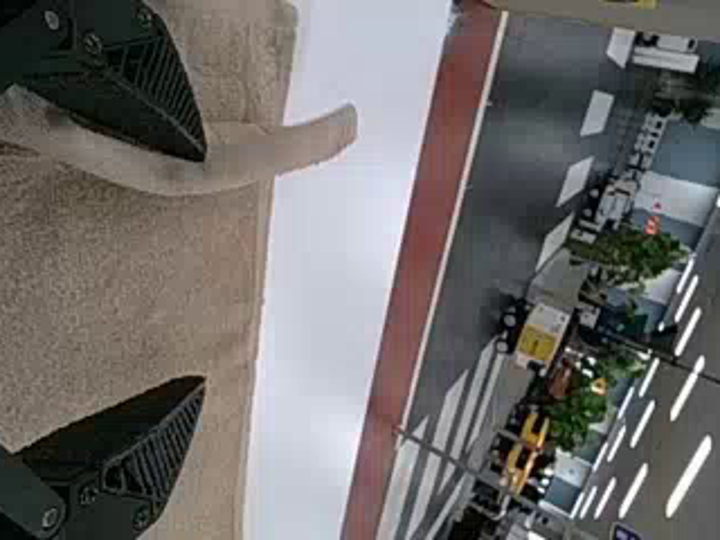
Q1. What's the range from the camera to the point at column 640, row 262?
1: 4.27 metres
2: 8.12 metres
A1. 2

Q2. What's the range from the camera to the point at column 628, row 257?
1: 28.15 metres
2: 15.15 metres
3: 4.39 metres
4: 8.16 metres
A2. 4

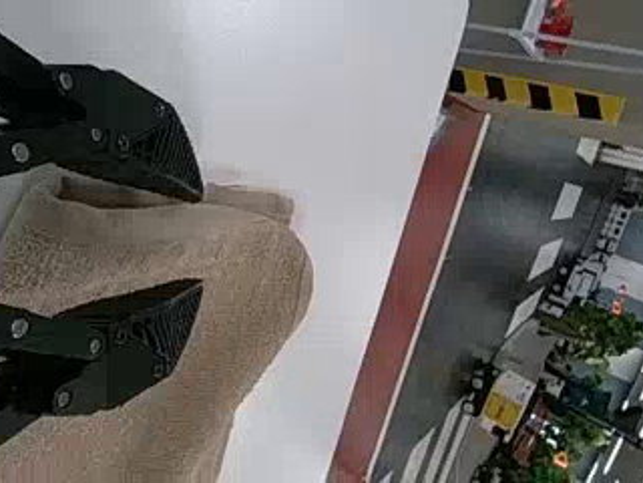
Q3. What's the range from the camera to the point at column 402, row 216?
1: 0.43 metres
2: 2.49 metres
3: 1.38 metres
4: 0.77 metres
A3. 1

Q4. What's the range from the camera to the point at column 342, row 81?
1: 0.29 metres
2: 0.46 metres
3: 0.72 metres
4: 0.19 metres
A4. 1

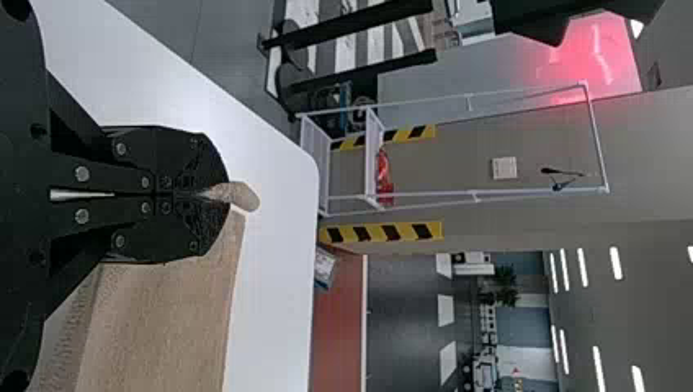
Q5. What's the range from the camera to the point at column 670, row 213?
1: 1.61 metres
2: 3.21 metres
A5. 1

Q6. What's the range from the camera to the point at column 378, row 120?
1: 8.07 metres
2: 4.18 metres
3: 1.12 metres
4: 2.17 metres
A6. 4

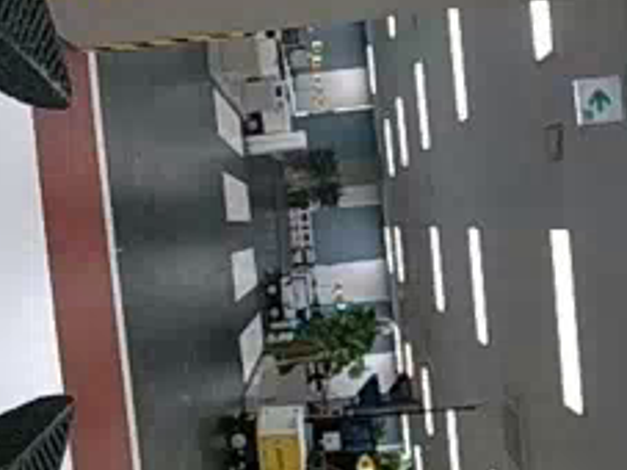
Q7. What's the range from the camera to the point at column 321, row 175?
1: 12.07 metres
2: 3.87 metres
3: 8.26 metres
4: 5.66 metres
A7. 1

Q8. What's the range from the camera to the point at column 128, row 15?
1: 1.24 metres
2: 2.50 metres
A8. 2

